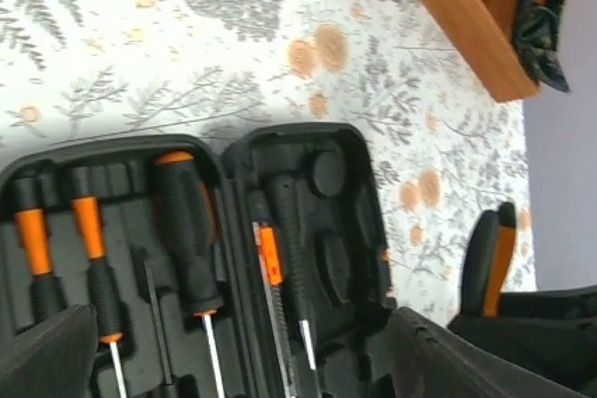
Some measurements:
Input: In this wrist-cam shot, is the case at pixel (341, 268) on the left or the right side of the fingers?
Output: right
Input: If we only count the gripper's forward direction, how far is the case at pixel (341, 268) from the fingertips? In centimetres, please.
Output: 17.7 centimeters
